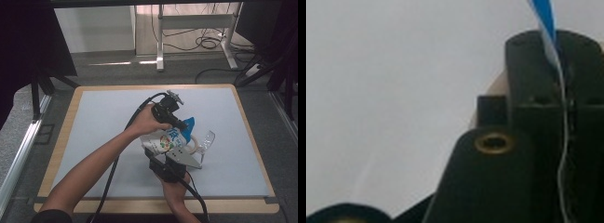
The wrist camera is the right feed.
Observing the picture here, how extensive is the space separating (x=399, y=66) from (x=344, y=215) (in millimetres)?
183

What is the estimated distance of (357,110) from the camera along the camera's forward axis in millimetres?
237

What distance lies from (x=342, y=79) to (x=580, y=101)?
0.567ft

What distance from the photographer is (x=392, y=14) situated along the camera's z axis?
0.835 ft

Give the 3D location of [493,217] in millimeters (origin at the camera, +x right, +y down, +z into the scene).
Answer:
(5, 14, 63)

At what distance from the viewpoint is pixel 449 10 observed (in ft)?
0.85

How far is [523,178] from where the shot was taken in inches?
2.78

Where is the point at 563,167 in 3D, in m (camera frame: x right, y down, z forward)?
(0.021, 0.011, 0.089)

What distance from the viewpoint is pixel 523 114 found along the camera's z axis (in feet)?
0.29

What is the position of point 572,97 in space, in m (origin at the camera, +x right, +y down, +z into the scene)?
(0.023, -0.003, 0.090)

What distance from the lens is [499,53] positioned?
0.26 m

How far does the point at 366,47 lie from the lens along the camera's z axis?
24.7 cm

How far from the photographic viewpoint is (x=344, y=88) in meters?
0.24

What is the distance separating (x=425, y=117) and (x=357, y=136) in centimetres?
3.3

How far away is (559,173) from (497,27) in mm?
182

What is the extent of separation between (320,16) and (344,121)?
5.7 centimetres

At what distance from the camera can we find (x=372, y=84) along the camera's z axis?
0.24 m
